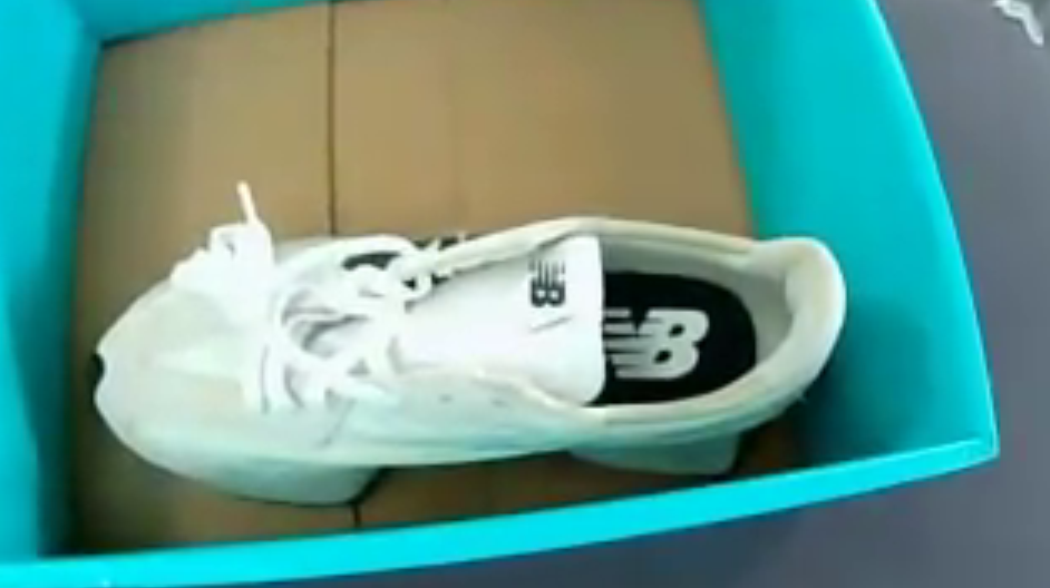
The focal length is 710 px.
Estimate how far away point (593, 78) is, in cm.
34.5
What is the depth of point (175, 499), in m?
0.284
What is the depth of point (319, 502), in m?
0.283
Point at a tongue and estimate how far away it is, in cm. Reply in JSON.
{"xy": [523, 322], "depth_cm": 21.1}
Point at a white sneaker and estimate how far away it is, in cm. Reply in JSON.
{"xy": [292, 372], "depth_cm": 22.0}
